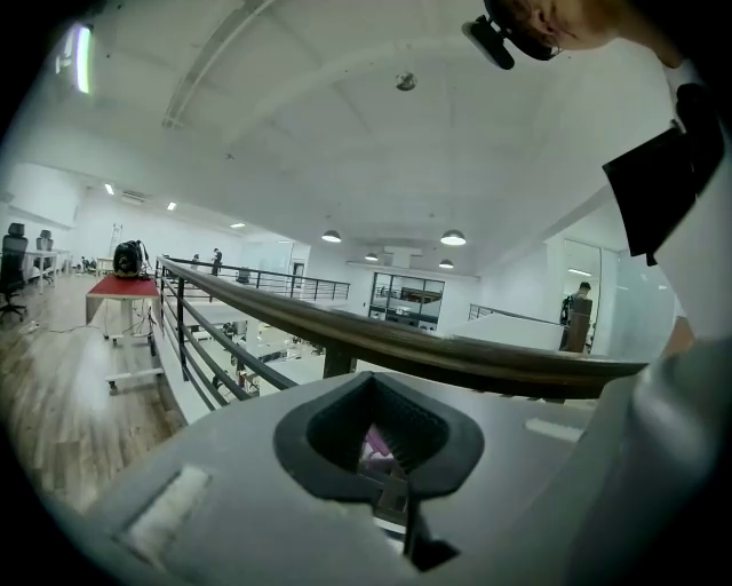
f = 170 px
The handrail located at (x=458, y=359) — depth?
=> 0.24m
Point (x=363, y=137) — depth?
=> 2.44m
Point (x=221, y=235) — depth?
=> 6.08m
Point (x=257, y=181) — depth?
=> 3.34m
